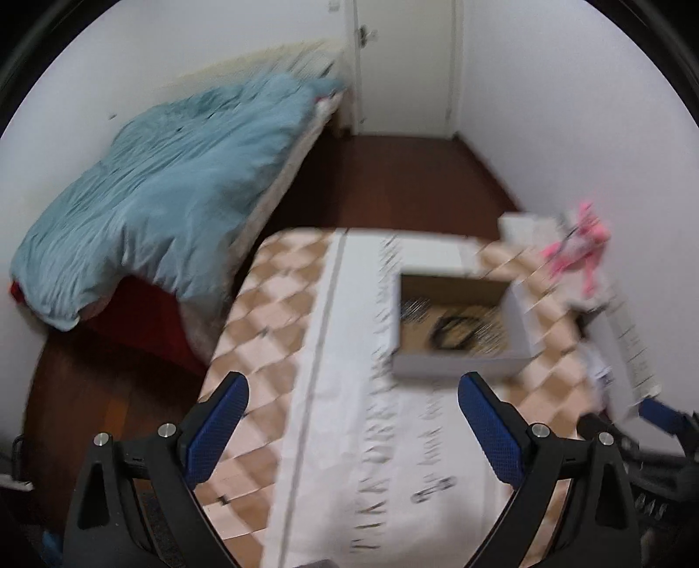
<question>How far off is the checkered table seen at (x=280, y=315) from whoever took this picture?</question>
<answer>It's 38.6 cm away.</answer>
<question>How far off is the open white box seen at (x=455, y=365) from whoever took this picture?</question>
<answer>It's 27.5 cm away.</answer>
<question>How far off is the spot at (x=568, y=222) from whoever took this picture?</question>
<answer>It's 74.7 cm away.</answer>
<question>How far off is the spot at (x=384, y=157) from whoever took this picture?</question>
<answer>It's 173.2 cm away.</answer>
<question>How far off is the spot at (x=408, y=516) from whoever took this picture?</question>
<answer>It's 21.3 cm away.</answer>
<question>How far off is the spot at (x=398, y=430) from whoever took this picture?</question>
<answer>It's 28.0 cm away.</answer>
